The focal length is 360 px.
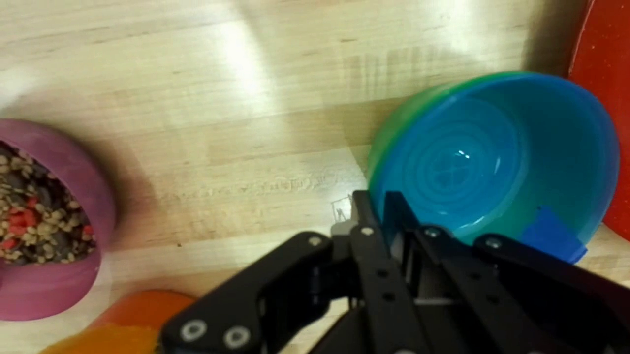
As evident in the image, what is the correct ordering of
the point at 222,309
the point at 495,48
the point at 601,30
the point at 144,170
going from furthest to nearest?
the point at 144,170, the point at 495,48, the point at 601,30, the point at 222,309

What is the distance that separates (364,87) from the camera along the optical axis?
0.21 metres

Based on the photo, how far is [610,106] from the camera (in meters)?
0.19

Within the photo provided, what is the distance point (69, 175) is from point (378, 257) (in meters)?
0.17

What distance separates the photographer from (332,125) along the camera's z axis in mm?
217

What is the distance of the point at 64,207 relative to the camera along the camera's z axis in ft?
0.71

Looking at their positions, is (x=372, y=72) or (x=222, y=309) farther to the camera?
(x=372, y=72)

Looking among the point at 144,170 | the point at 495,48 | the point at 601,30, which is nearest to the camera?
the point at 601,30

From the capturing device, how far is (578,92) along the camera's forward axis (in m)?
0.15

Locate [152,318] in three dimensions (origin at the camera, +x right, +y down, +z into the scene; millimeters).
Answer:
(-104, 90, 230)

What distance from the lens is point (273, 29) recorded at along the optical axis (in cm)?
19.4

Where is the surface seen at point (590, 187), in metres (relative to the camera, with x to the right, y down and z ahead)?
(0.135, 0.005, 0.177)

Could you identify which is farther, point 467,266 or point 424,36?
point 424,36

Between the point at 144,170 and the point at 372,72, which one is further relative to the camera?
the point at 144,170

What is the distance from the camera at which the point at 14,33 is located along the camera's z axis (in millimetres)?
193

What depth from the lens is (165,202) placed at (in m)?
0.24

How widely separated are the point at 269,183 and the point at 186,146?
0.06 m

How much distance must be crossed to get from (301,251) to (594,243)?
250 mm

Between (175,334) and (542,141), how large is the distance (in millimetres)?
194

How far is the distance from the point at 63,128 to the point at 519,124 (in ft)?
0.85

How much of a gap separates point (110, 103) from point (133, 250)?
0.342ft

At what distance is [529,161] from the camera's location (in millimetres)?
202

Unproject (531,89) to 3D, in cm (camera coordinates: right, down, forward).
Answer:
(9.8, -4.0, 16.3)
